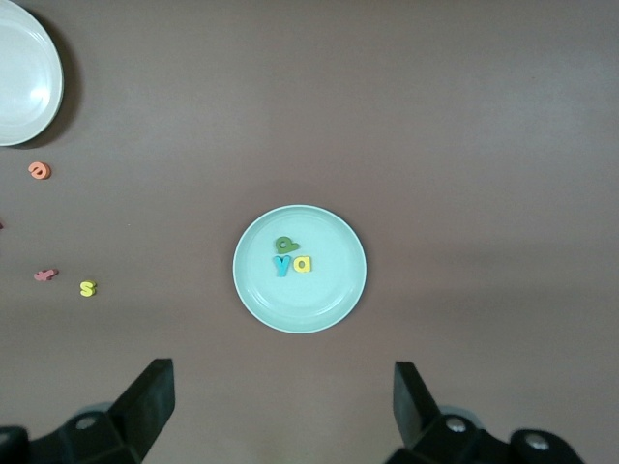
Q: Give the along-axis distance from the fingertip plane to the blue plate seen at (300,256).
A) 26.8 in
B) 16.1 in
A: B)
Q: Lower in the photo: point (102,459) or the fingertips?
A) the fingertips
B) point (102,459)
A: B)
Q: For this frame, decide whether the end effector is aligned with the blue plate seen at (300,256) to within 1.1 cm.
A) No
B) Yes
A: A)
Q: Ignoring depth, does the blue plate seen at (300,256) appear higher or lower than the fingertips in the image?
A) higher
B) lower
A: A)
